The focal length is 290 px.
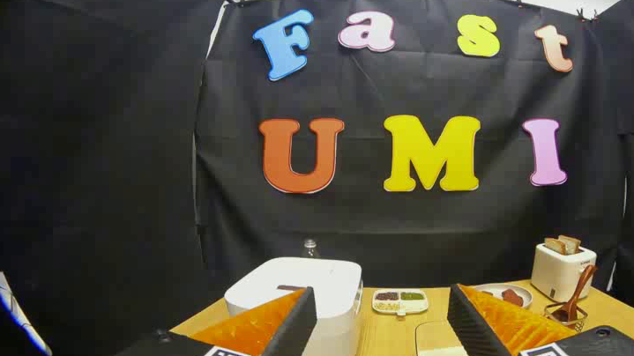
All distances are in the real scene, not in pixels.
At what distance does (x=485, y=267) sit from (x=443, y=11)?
123.2cm

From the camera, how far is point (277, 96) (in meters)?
1.079

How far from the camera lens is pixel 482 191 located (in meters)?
0.895

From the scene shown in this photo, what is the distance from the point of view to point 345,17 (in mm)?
1017

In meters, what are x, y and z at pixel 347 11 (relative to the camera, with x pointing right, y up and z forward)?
(0.083, 0.810, 1.014)

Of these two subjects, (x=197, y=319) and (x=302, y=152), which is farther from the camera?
(x=302, y=152)

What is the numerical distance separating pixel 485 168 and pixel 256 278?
862 mm

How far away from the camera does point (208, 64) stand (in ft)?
3.637

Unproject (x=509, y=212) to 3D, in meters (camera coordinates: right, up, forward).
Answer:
(0.706, -0.158, 0.868)

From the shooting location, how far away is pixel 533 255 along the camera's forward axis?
0.842 metres

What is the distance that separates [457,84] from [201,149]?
1.049 meters

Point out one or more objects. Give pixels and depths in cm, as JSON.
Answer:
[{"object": "white cooker", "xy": [334, 318], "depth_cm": 40.6}]

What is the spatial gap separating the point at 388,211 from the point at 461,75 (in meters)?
0.657

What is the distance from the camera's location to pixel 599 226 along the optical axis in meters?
0.706

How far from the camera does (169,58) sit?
89.4 cm

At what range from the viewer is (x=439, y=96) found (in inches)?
36.62
